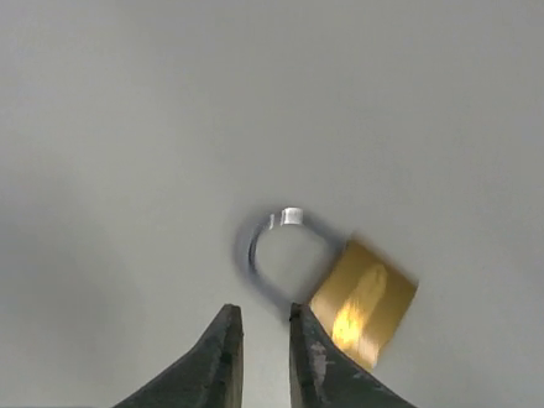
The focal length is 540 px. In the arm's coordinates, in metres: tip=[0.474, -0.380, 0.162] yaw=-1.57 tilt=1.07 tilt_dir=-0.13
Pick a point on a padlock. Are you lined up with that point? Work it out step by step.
Padlock: at (361, 299)
Spot straight below the gripper: (206, 327)
Gap right in the picture ≈ 0.084 m
Gap up in the picture ≈ 0.014 m
Picture right, in the arm's axes = (cos(yaw), sin(yaw)) = (cos(-1.57), sin(-1.57)) = (0.001, -1.000)
Picture up, in the arm's axes = (-sin(yaw), cos(yaw)) = (1.000, 0.001)
Move = gap right × picture right + gap up × picture up = 0.084 × (0.001, -1.000) + 0.014 × (1.000, 0.001) = (0.014, -0.084) m
New position = tip + move = (0.474, -0.380) + (0.014, -0.084) = (0.488, -0.464) m
Distance to move = √(0.014² + (-0.084)²) = 0.085 m
Lined up (within 0.02 m)? 0.085 ≥ 0.02, so no
